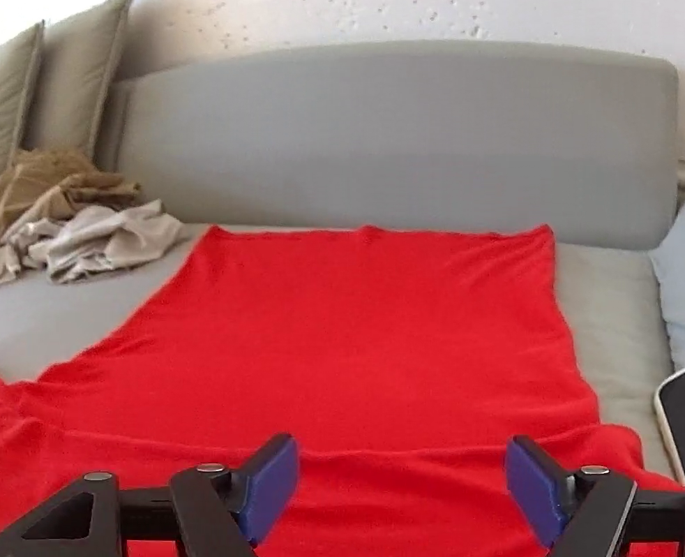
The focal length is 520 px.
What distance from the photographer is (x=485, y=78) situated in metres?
0.60

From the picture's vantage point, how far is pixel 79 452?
0.25 m

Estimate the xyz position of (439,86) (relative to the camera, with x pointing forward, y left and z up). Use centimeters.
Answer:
(62.0, -11.7, 24.5)

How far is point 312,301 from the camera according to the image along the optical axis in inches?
17.66

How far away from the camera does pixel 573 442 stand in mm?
226

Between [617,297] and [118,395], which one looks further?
[617,297]

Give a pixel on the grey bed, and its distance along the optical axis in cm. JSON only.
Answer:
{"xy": [619, 306], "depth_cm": 41.0}

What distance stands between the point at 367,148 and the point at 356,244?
17.0cm

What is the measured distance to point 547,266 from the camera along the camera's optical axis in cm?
45.3

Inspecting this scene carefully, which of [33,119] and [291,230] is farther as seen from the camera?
[33,119]

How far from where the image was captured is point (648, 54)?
592 millimetres

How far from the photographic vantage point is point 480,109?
0.60 m

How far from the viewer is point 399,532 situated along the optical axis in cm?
19.7

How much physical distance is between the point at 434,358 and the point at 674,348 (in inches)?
7.85

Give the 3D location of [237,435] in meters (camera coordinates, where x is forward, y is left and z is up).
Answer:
(0.285, 0.062, -0.089)

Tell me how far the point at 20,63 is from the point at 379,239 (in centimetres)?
76.0

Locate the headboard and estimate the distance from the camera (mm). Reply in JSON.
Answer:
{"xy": [395, 139], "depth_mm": 642}

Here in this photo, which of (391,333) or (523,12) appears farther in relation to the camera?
(523,12)

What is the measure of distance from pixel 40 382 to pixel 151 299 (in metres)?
0.17

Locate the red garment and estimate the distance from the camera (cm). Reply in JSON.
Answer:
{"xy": [354, 341], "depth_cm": 38.2}
